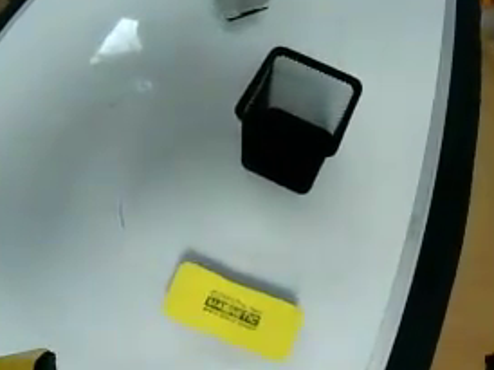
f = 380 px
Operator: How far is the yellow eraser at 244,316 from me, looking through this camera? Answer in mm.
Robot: 293 mm
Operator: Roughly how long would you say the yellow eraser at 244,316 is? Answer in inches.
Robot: 4.3 in
